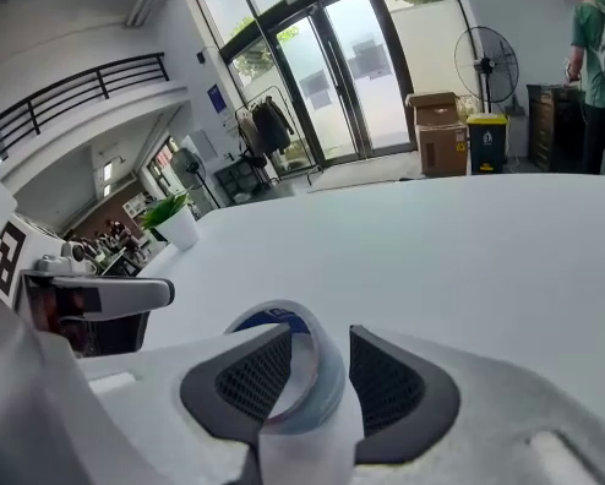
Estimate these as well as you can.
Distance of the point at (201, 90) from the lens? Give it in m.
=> roughly 2.515 metres
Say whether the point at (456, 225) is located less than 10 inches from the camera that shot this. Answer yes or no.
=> yes
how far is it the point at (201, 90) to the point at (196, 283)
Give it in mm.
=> roughly 3885 millimetres
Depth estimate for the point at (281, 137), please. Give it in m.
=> roughly 2.329 metres
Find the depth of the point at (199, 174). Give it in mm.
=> roughly 2907 millimetres
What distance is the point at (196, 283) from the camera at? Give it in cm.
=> roughly 32.2 centimetres
